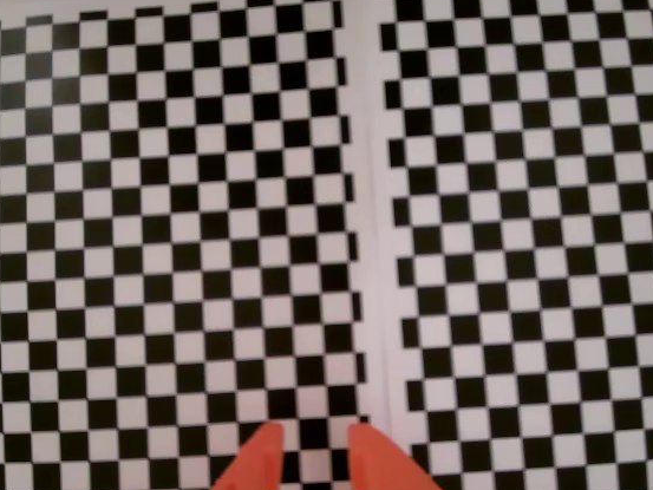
Input: Looking at this photo, what's the depth of the checkerboard mat at (172, 207)?
(A) 1.2 inches (B) 3.5 inches (C) 2.0 inches
Output: (B)
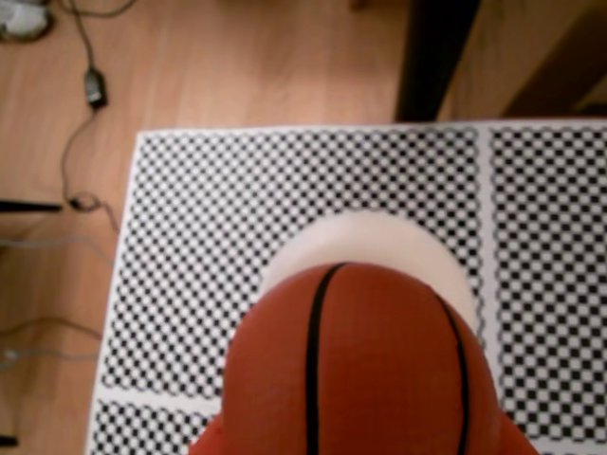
Input: Looking at this photo, what's the depth of the near-black post at (431, 58)?
(A) 4.3 inches (B) 14.0 inches (C) 7.8 inches (D) 2.4 inches
Output: (C)
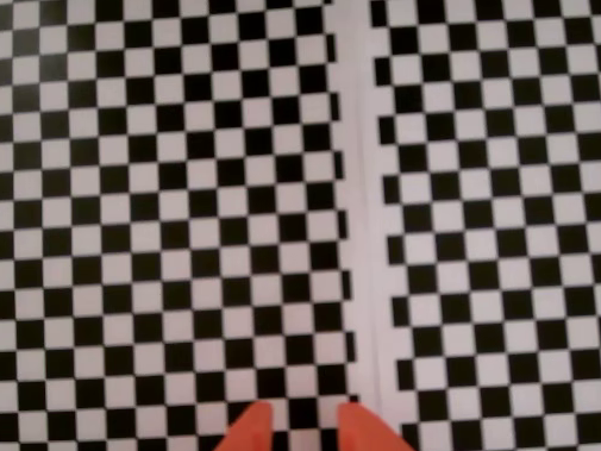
Input: Looking at this photo, what's the depth of the surface at (357, 136)?
(A) 3.5 inches (B) 9.0 inches (C) 5.6 inches
Output: (A)
